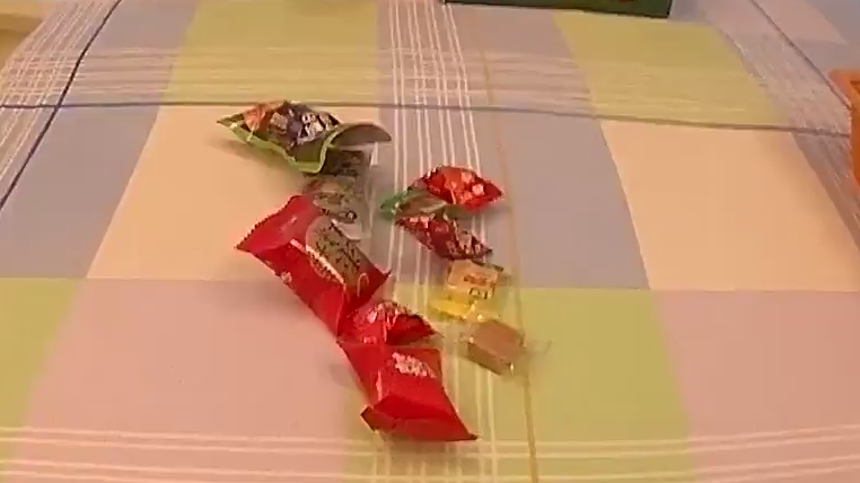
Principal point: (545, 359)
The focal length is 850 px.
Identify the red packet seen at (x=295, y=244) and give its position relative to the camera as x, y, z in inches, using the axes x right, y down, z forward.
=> (-3.9, -1.3, 14.7)
